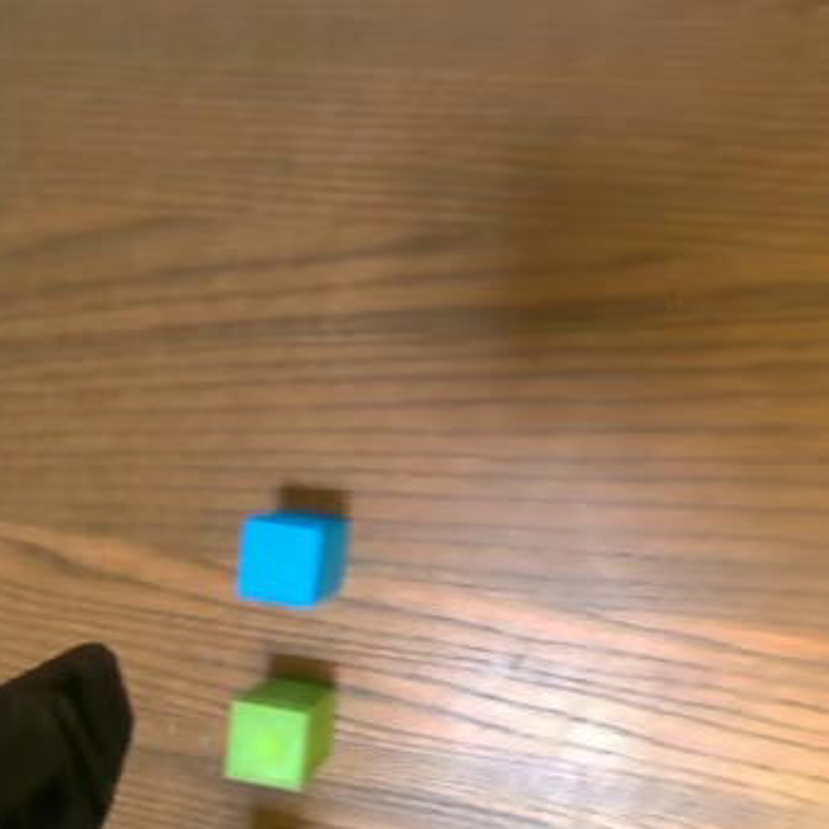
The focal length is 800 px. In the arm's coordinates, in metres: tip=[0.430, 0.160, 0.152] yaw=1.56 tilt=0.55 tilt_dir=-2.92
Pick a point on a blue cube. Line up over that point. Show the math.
Blue cube: at (289, 556)
Where the gripper would land: (579, 554)
Offset right in the picture ~ -0.092 m
Offset up in the picture ~ -0.001 m
Picture right, in the arm's axes = (cos(yaw), sin(yaw)) = (cos(1.56), sin(1.56)) = (0.011, 1.000)
Picture up, in the arm's axes = (-sin(yaw), cos(yaw)) = (-1.000, 0.011)
Move = offset right * picture right + offset up * picture up = -0.092 * (0.011, 1.000) + (-0.001) * (-1.000, 0.011) = (0.000, -0.092) m
Goal = tip + move = (0.430, 0.160) + (0.000, -0.092) = (0.430, 0.068) m
Distance to move = sqrt(0.000**2 + (-0.092)**2) = 0.092 m
Already lined up (within 0.02 m)? 0.092 >= 0.02, so no
